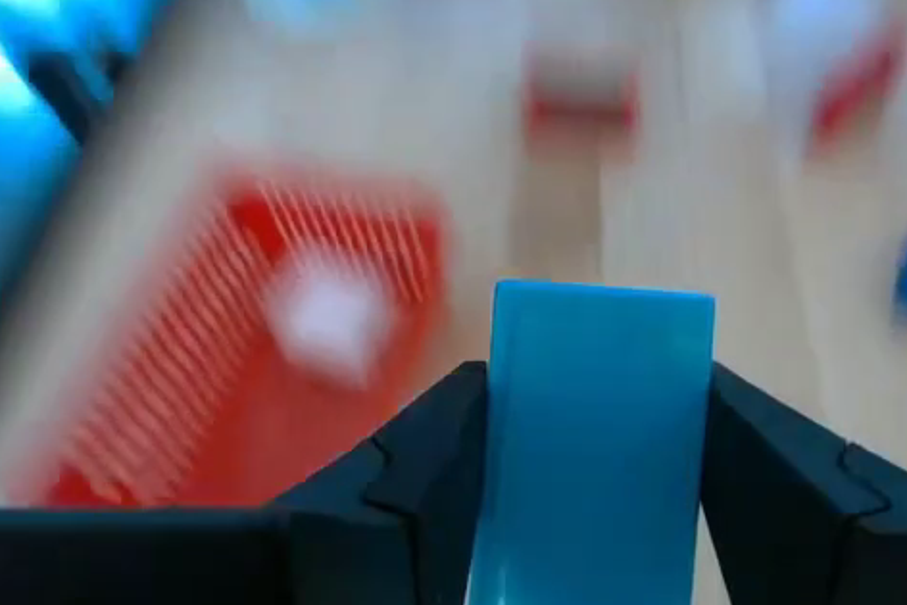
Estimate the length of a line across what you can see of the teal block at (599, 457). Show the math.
Actual size ≈ 3.2 cm
Endpoints: (489, 448), (699, 466)
Size in the image = √((699 - 489)² + (466 - 448)²) = 211 px
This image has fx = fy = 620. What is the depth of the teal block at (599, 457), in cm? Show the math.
Depth = focal length × actual size / size in the image = 620 × 3.2 / 211 = 9.4 cm
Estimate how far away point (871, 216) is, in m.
0.311
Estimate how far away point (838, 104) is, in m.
0.323
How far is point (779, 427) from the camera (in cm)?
7.9
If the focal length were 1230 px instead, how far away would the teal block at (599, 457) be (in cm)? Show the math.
Depth = focal length × actual size / size in the image = 1230 × 3.2 / 211 = 18.7 cm
